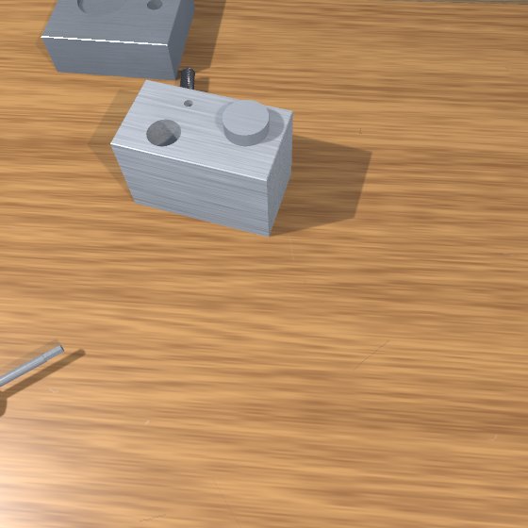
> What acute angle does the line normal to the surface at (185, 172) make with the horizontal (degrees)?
0
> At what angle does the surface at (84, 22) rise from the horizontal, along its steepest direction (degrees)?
0
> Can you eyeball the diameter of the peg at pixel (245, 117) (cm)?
2.5
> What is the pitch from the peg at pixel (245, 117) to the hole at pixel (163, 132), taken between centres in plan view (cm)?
4.5
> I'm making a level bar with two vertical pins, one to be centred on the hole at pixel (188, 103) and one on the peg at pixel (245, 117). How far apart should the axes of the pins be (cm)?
3.8
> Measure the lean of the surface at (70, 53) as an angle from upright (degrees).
0
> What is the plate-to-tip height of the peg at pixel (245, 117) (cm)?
0.9
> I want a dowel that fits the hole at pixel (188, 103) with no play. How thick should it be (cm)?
0.5
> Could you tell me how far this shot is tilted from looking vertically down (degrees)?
28
